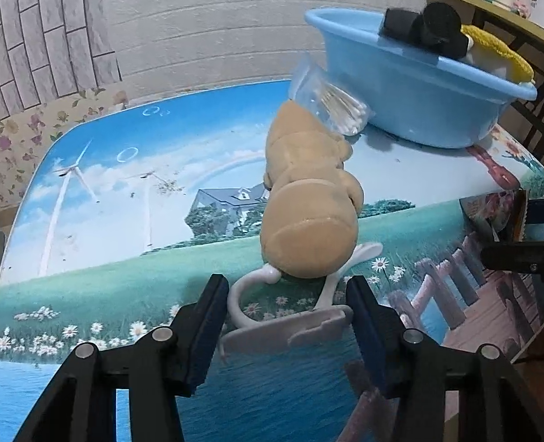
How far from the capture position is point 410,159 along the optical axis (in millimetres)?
213

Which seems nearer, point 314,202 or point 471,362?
point 471,362

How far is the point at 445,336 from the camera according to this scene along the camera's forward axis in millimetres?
117

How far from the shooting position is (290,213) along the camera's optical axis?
0.373 ft

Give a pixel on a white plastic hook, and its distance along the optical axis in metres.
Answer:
[284,325], 0.116 metres

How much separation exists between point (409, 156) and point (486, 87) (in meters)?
0.094

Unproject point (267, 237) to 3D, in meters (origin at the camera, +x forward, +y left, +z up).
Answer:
(0.118, 0.002, -0.007)

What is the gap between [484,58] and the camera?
0.146 m

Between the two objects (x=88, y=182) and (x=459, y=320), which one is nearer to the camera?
(x=459, y=320)

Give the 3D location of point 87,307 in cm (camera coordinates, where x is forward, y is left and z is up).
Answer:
(12.9, 10.7, -5.1)

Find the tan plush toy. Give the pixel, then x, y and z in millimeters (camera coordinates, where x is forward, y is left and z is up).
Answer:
[306,196], at (115, -14, 10)

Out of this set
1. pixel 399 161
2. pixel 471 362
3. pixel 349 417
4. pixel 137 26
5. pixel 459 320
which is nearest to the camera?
pixel 471 362

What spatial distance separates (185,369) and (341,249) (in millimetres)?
76

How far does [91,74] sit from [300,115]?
2.400 ft

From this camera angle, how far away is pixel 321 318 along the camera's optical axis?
4.48 inches

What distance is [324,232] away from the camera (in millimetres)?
110

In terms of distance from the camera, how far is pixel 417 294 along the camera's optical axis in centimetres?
13.5

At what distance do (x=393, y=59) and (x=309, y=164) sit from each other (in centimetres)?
11.1

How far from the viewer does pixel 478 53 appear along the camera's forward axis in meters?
0.146
